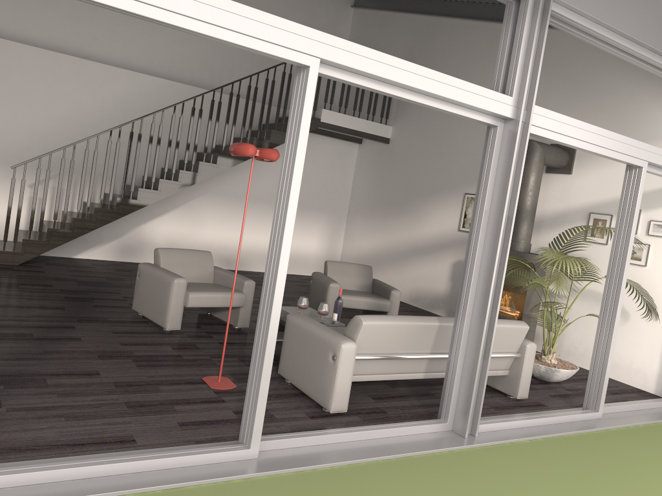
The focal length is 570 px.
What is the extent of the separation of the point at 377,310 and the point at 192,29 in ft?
15.7

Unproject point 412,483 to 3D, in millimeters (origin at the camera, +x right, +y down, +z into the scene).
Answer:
(451, 1433, 3184)

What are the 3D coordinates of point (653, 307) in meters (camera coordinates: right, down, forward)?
(3.32, 0.85, 5.91)

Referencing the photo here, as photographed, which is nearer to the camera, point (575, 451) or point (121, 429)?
point (121, 429)

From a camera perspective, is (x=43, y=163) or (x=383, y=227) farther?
(x=383, y=227)

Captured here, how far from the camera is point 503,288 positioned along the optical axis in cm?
698

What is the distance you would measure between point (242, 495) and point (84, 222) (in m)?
6.08

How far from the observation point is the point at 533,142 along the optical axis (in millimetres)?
6956

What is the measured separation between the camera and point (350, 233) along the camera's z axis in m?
11.2

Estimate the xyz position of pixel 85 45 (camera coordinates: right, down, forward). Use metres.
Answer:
(-4.06, -2.98, 9.45)

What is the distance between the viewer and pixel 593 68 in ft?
23.3

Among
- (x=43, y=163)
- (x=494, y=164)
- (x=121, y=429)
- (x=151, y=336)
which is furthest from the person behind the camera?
(x=43, y=163)

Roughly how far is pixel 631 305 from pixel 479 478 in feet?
12.9

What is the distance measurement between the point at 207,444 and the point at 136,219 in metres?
6.63

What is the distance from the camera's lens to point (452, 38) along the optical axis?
934 centimetres

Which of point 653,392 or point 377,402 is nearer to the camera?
point 377,402

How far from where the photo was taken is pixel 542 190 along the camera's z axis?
755 cm

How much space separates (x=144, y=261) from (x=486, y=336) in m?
6.80

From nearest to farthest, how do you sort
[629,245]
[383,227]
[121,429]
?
[121,429], [629,245], [383,227]

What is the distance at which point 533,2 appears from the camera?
12.6ft

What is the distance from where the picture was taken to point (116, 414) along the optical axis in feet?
11.4

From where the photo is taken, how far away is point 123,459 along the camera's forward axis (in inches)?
110

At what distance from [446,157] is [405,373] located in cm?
535
